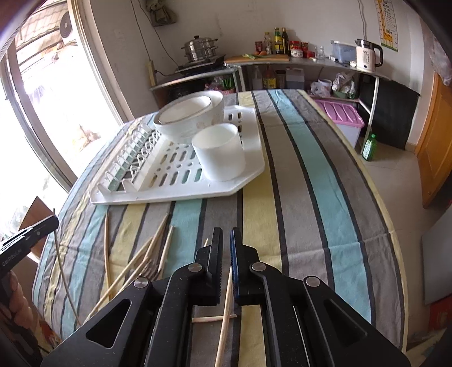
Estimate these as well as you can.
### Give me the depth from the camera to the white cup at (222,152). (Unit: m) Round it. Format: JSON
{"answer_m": 0.22}

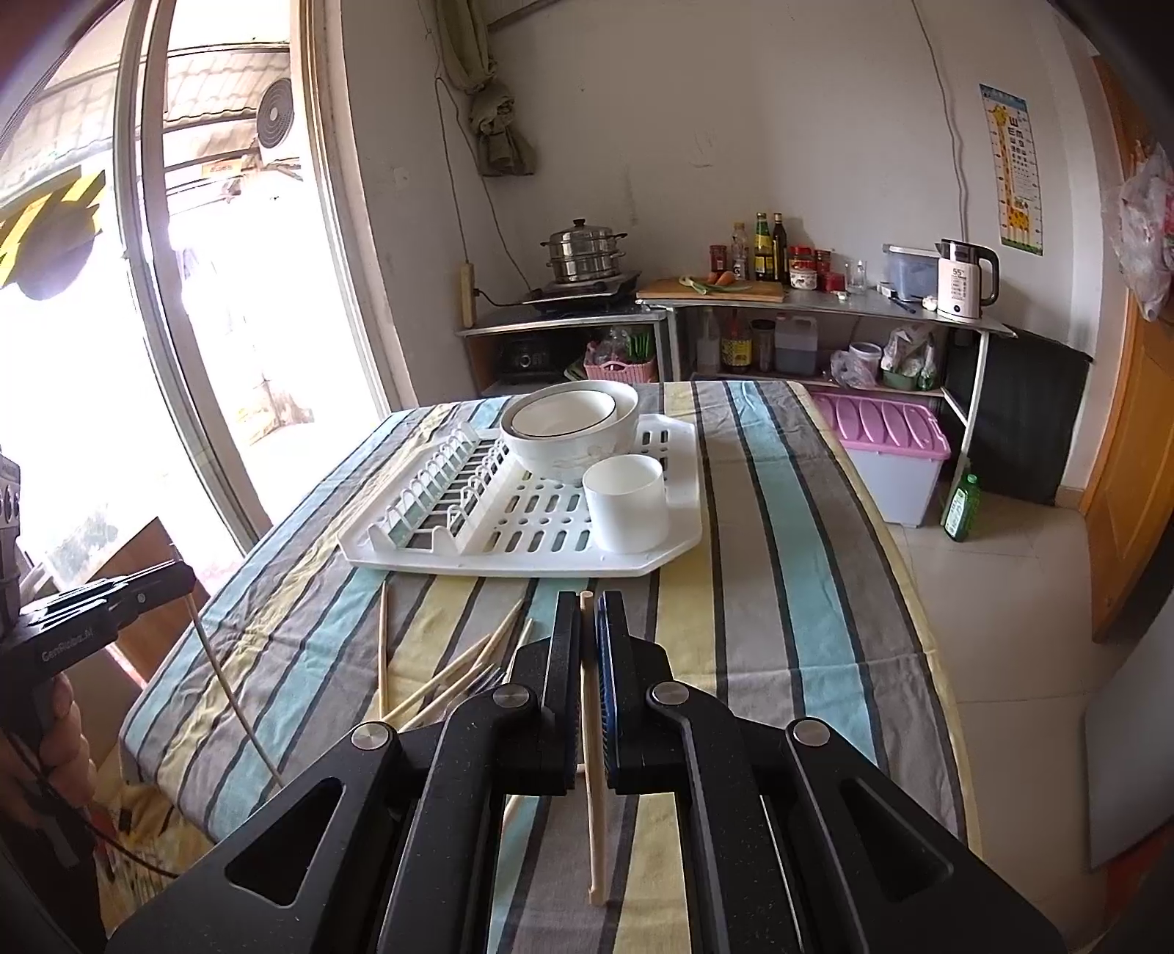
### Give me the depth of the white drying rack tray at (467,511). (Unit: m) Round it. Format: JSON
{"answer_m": 0.48}

